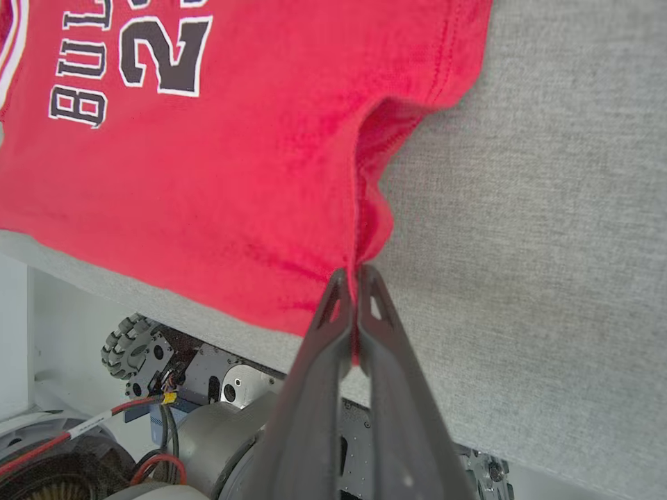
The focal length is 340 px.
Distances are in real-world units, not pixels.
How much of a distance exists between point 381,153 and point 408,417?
0.110 meters

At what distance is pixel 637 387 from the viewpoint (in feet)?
0.389

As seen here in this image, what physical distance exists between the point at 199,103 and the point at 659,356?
23.1 centimetres

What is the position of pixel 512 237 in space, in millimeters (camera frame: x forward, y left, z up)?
(128, -68, 5)

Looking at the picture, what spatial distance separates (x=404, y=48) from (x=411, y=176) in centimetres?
5.2

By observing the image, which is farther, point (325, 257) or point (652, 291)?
point (325, 257)

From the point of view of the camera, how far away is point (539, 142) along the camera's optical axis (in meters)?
0.122

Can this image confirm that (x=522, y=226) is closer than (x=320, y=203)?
Yes

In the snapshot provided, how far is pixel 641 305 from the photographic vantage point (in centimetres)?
11.4

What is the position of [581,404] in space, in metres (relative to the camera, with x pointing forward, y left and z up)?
(0.128, -0.096, -0.060)

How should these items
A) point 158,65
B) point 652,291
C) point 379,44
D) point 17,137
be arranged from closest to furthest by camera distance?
point 652,291, point 379,44, point 158,65, point 17,137

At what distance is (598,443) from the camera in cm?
12.9

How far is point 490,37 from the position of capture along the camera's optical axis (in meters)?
0.125

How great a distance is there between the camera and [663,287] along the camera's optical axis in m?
0.110

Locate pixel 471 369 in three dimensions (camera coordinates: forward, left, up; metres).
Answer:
(0.145, -0.059, -0.051)

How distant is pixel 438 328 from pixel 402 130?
3.34 inches

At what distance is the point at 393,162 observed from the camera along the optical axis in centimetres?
14.9

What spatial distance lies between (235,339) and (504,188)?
0.166 metres

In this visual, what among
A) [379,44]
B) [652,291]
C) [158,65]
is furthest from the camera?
[158,65]

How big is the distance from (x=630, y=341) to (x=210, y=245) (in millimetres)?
191

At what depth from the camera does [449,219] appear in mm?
137

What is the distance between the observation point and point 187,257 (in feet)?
0.651

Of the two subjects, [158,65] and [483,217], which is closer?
[483,217]
